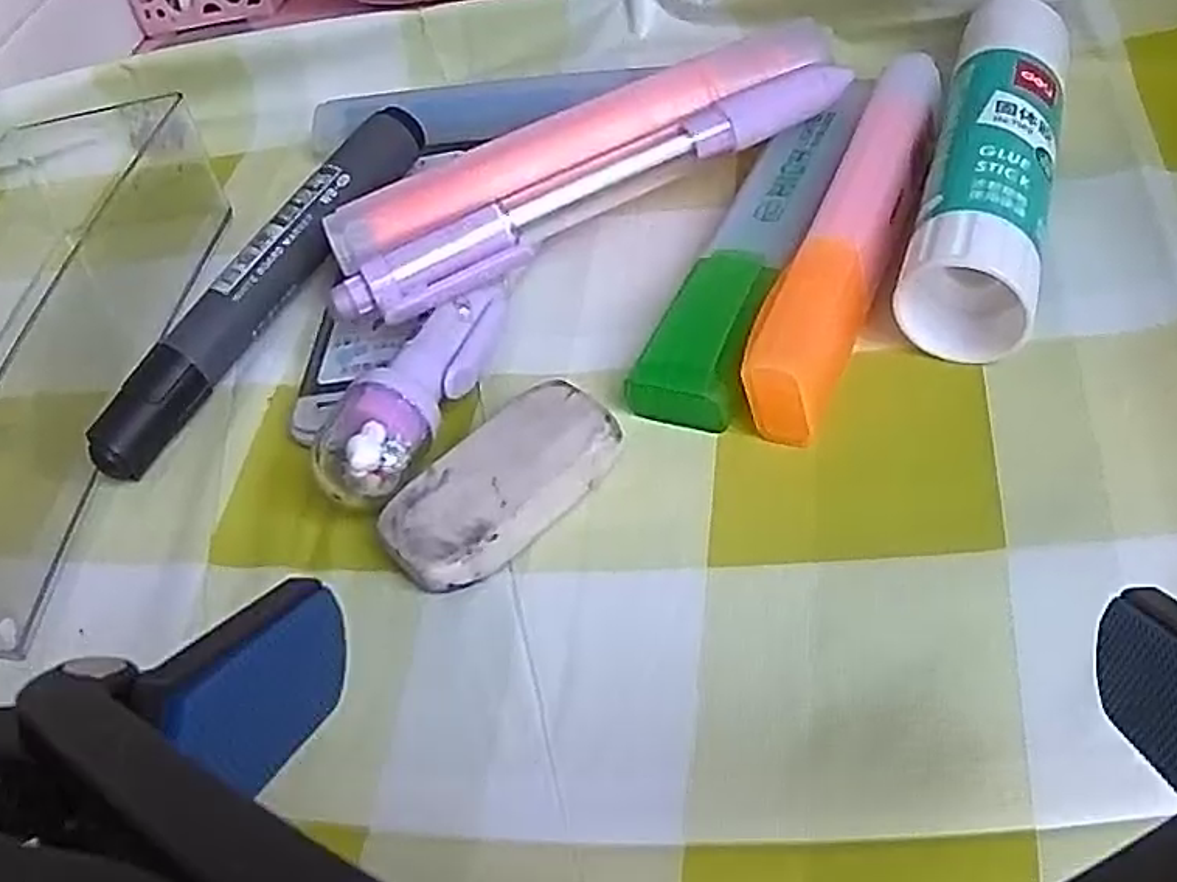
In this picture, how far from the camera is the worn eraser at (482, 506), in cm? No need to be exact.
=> The worn eraser at (482, 506) sits about 22 cm away.
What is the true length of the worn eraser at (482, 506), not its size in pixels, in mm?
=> I'd put the worn eraser at (482, 506) at 52 mm.
